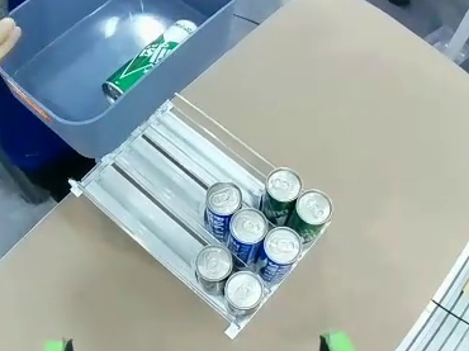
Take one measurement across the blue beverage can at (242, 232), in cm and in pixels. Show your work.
Physical size ≈ 4.4 cm
Edge pixels: (230, 228), (261, 240)
Apparent size = √((261 - 230)² + (240 - 228)²) = 33 px
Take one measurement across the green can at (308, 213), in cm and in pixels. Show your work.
Physical size ≈ 4.9 cm
Edge pixels: (295, 203), (323, 225)
Apparent size = √((323 - 295)² + (225 - 203)²) = 36 px
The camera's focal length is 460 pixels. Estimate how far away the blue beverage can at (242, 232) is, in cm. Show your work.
Depth = focal length × physical size / apparent size = 460 × 4.4 / 33 = 61.3 cm
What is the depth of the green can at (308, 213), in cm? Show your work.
Depth = focal length × physical size / apparent size = 460 × 4.9 / 36 = 62.6 cm
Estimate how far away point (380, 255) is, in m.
0.731
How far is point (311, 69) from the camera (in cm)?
86.4
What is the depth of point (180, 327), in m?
0.705
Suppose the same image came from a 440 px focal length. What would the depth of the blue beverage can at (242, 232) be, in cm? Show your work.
Depth = focal length × physical size / apparent size = 440 × 4.4 / 33 = 58.7 cm
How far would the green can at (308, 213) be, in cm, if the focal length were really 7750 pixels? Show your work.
Depth = focal length × physical size / apparent size = 7750 × 4.9 / 36 = 1054.9 cm
